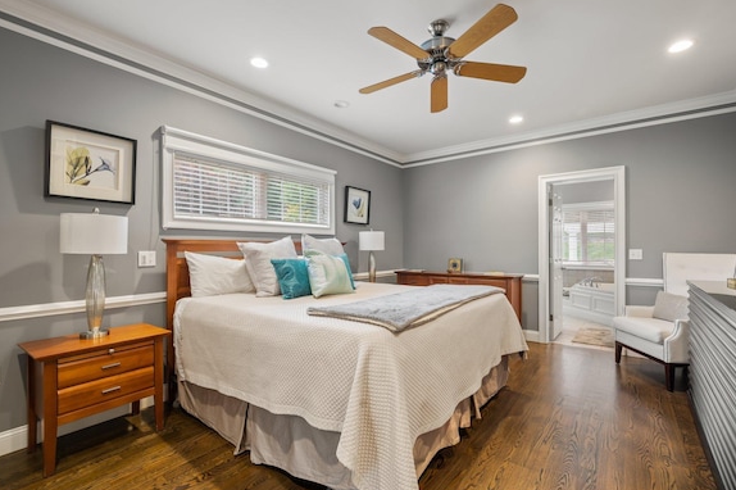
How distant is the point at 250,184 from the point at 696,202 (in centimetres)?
451

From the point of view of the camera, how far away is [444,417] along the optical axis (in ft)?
5.49

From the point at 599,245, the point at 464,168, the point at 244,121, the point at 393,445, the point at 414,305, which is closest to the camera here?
the point at 393,445

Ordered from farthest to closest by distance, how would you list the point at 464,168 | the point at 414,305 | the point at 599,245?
the point at 599,245 > the point at 464,168 > the point at 414,305

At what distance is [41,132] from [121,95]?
570 millimetres

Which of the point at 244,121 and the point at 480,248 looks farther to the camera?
the point at 480,248

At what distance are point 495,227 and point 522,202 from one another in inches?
18.8

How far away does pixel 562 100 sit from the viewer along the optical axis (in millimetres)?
3428

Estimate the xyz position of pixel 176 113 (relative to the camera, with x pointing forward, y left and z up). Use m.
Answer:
(2.87, 1.55, 1.06)

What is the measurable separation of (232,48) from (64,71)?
3.47 ft

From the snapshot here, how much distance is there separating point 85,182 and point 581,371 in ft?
14.2

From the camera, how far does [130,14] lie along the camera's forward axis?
7.42 ft

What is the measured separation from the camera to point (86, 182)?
237 cm

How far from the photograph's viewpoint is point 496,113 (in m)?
3.78

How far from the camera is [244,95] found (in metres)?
3.31

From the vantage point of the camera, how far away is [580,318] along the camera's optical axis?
586cm

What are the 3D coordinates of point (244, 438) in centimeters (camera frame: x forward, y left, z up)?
(203, 72, -113)

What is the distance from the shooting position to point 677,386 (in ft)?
9.34

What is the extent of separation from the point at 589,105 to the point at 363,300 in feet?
10.6

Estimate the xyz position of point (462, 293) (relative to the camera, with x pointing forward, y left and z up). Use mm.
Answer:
(2542, -702, -356)

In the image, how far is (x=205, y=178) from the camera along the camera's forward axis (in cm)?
309

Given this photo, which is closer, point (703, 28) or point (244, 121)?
point (703, 28)

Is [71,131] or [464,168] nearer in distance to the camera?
[71,131]
